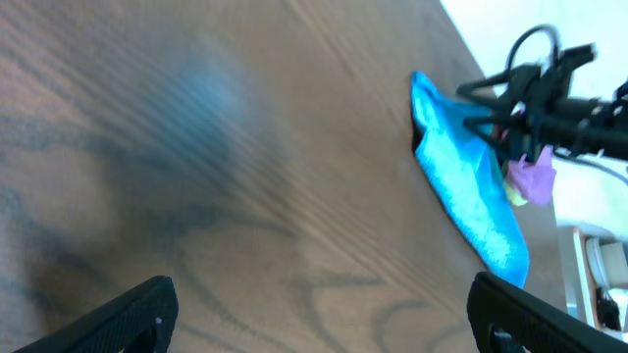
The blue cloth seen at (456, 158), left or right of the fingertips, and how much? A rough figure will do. Right: 19 centimetres
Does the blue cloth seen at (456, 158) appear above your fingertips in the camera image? Yes
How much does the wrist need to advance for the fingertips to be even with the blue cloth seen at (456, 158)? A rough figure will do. 32 centimetres
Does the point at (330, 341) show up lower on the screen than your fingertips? Yes
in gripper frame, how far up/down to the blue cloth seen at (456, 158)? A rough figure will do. Down: 9 centimetres
